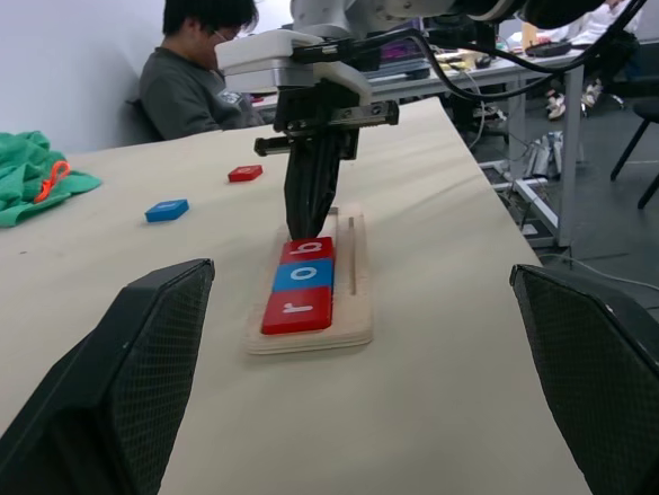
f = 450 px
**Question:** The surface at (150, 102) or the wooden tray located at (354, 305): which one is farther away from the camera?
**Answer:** the surface at (150, 102)

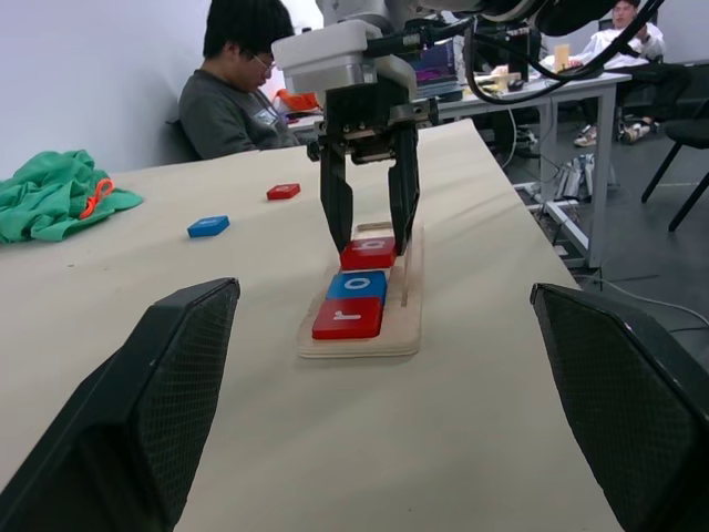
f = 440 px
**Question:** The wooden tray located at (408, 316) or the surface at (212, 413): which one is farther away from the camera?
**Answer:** the wooden tray located at (408, 316)

